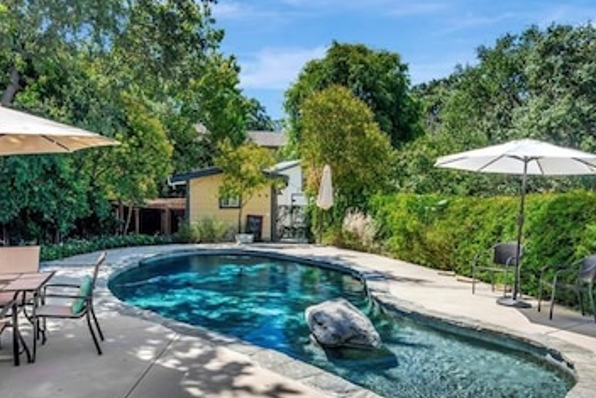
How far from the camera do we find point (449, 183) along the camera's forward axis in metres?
18.8

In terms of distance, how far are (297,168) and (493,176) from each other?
10923mm

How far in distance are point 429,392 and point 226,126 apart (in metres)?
21.6

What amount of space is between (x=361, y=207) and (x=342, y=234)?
1022mm

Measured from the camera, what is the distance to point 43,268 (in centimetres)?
1057

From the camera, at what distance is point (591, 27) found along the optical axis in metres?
23.5

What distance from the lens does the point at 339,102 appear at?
1590 centimetres

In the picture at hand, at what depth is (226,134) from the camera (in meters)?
25.6

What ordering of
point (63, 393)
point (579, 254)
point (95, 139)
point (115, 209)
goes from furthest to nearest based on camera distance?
point (115, 209), point (579, 254), point (95, 139), point (63, 393)

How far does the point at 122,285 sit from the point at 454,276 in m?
7.11

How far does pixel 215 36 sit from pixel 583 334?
12.0 m

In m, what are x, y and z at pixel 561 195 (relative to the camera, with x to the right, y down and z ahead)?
(4.21, -0.02, 8.54)

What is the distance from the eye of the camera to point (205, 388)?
163 inches

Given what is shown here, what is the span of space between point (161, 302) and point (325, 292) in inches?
131

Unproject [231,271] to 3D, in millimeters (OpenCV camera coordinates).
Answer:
(-1721, 1855, 12450)

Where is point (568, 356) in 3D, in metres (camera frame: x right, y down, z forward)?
(2.87, 1.71, 5.56)

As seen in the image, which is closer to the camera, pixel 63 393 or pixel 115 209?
pixel 63 393

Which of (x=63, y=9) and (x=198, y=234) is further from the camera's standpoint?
(x=198, y=234)

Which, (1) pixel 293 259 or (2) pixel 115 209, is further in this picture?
(2) pixel 115 209

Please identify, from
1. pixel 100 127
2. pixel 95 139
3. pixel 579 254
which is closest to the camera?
pixel 95 139

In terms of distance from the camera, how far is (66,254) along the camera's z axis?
12.6 metres

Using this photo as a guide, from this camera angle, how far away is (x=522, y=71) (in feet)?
89.3

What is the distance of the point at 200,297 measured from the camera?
982 cm
